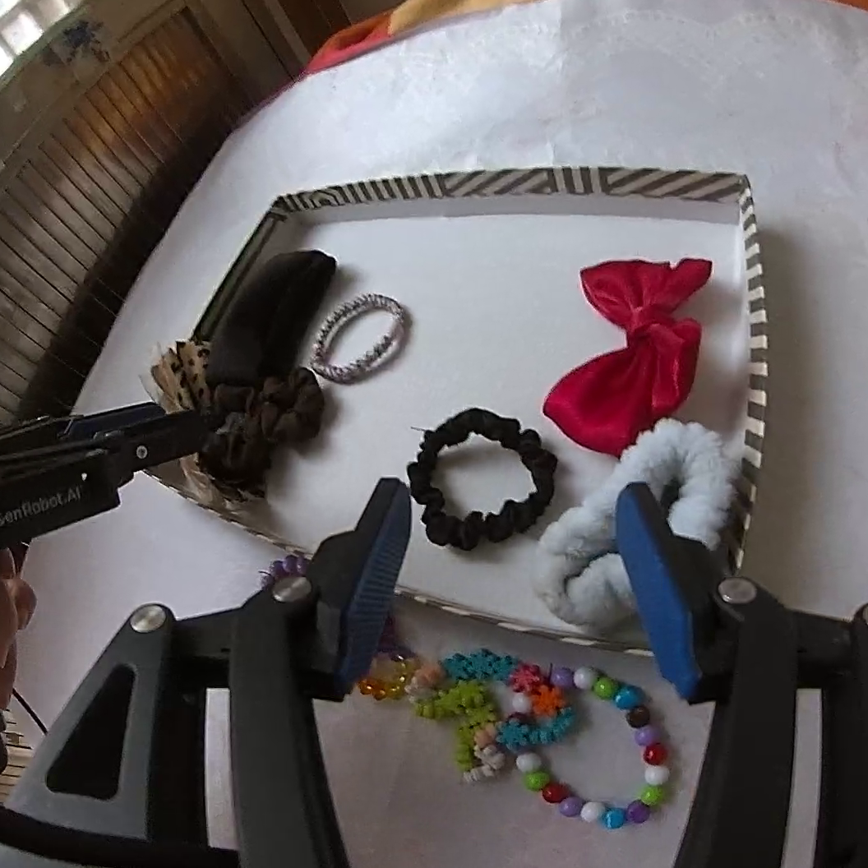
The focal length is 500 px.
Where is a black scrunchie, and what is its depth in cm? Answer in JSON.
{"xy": [446, 529], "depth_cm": 20.0}
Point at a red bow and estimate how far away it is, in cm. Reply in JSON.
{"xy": [615, 396], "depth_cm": 20.7}
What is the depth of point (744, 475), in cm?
16.7
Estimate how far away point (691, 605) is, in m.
0.07
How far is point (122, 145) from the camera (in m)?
0.45
